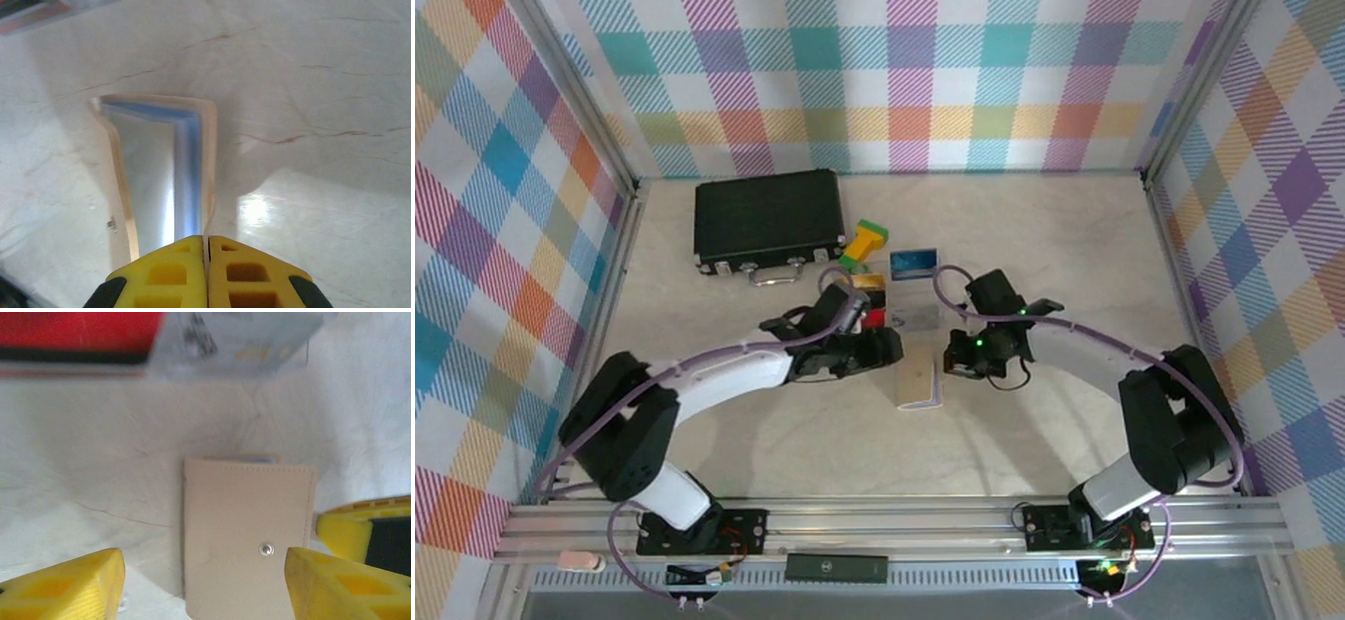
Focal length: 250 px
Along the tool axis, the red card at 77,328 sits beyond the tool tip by 5 cm.
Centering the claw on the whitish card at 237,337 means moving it 2 cm right and 8 cm up.
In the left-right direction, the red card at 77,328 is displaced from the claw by 5 cm left.
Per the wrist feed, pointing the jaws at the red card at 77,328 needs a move up.
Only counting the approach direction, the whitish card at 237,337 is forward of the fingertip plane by 9 cm.
